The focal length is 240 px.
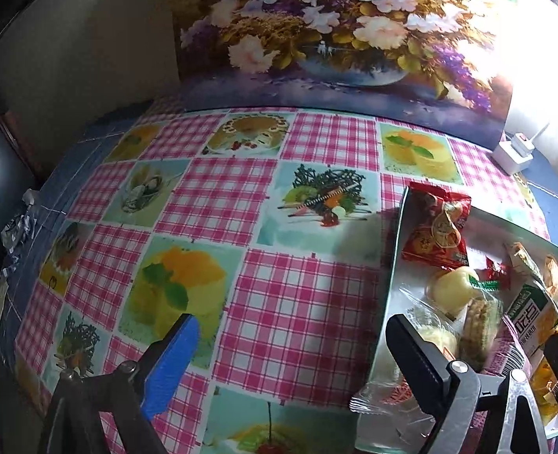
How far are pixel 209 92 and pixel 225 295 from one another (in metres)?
0.366

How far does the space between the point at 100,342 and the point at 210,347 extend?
5.39 inches

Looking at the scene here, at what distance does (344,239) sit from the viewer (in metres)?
0.219

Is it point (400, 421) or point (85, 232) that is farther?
point (85, 232)

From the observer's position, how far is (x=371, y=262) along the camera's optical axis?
202mm

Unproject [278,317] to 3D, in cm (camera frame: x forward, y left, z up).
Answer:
(18.5, 0.1, -7.3)

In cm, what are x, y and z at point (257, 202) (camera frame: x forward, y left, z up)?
(25.6, 2.3, 2.6)

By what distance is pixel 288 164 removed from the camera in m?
0.284

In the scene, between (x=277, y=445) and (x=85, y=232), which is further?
(x=85, y=232)

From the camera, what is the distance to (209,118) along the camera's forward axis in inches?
15.05

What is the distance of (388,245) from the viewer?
0.210 m

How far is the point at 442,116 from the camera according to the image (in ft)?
0.952

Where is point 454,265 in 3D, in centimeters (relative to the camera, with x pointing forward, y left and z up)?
(17.3, -15.8, -3.1)

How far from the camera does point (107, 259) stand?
24.1cm

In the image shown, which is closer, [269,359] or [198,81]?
[269,359]

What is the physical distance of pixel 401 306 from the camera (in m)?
0.172

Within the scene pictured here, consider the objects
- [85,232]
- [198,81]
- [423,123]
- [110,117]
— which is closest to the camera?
[85,232]

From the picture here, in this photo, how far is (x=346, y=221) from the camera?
0.230m

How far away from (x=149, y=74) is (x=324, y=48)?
45.4 centimetres

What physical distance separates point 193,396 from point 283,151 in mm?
285

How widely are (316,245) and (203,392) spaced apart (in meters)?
0.163

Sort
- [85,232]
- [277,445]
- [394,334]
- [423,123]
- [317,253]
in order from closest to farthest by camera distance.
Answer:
[394,334] → [277,445] → [317,253] → [85,232] → [423,123]

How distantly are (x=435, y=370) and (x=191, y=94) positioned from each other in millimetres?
499
